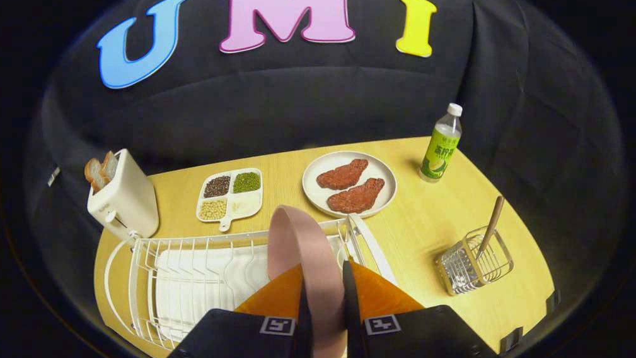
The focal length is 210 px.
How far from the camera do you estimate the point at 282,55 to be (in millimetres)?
426

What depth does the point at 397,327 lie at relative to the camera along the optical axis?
56mm

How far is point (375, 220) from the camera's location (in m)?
0.376

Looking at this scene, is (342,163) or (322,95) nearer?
(342,163)

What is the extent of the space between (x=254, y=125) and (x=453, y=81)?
78.1cm

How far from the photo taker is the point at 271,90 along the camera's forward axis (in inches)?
19.16

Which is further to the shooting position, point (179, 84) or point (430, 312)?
point (179, 84)

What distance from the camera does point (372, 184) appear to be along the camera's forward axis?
16.74 inches

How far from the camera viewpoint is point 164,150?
0.488 metres

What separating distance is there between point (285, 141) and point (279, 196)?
0.798ft

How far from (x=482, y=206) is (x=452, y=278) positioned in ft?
0.806

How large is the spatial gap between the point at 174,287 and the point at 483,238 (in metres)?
0.533

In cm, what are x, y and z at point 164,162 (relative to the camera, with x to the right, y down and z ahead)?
(-48.4, -6.0, 51.3)

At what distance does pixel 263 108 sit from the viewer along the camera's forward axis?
1.691ft

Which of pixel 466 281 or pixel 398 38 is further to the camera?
pixel 398 38

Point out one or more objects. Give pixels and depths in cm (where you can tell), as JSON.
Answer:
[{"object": "green-labelled bottle", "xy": [442, 144], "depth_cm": 36.7}, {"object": "white wire dish rack", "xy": [186, 281]}, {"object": "wooden table", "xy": [425, 230], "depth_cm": 34.6}, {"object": "wooden-handled spoon", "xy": [493, 218], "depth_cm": 21.4}, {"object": "small wire basket", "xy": [475, 264]}, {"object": "pink plate", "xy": [299, 242]}]

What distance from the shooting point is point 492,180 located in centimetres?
68.2

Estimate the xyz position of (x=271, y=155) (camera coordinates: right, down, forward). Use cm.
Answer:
(-12.5, -7.3, 54.8)
